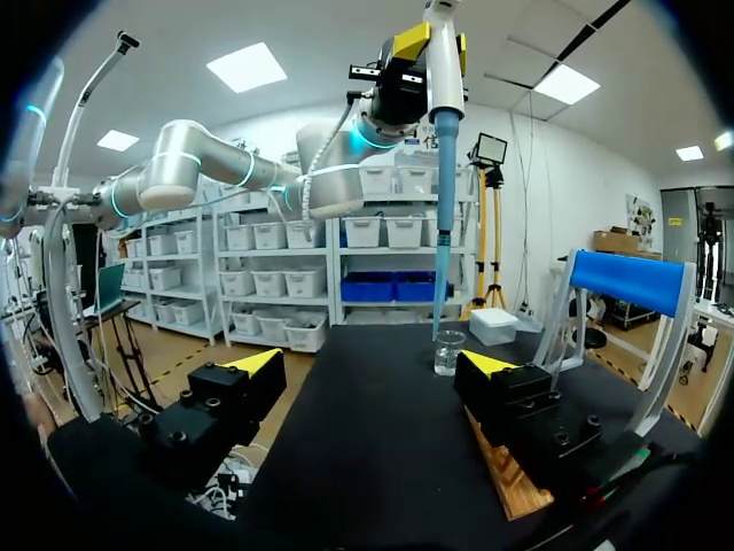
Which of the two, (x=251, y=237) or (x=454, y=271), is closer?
(x=251, y=237)

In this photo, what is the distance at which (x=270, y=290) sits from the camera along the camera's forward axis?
2.010m

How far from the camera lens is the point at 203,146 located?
0.374m

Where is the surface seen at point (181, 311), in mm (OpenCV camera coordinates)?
(-2210, 510, 2141)

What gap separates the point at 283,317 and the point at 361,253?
38.25 inches

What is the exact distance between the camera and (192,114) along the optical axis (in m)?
1.867

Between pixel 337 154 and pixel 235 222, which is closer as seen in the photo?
pixel 337 154

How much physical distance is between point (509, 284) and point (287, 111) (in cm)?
324.2

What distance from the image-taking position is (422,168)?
181.6 cm

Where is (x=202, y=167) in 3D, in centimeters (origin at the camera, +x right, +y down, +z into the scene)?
(-37.9, -22.5, 40.9)

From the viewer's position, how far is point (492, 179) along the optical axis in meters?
1.824

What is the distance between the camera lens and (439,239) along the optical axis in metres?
0.143

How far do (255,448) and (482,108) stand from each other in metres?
3.648

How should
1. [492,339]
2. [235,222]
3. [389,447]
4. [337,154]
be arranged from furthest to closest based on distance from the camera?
1. [235,222]
2. [492,339]
3. [337,154]
4. [389,447]

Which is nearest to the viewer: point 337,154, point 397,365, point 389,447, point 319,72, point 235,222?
point 389,447

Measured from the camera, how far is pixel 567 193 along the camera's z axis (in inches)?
87.80

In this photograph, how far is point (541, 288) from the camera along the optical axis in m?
2.372

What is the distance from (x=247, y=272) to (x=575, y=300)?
2776mm

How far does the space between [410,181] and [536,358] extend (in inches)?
66.83

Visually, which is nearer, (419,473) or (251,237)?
(419,473)

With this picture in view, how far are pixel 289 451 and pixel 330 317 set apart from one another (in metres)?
1.749

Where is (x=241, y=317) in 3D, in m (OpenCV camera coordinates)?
(-1.268, 0.482, 2.077)

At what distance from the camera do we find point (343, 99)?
2.262m
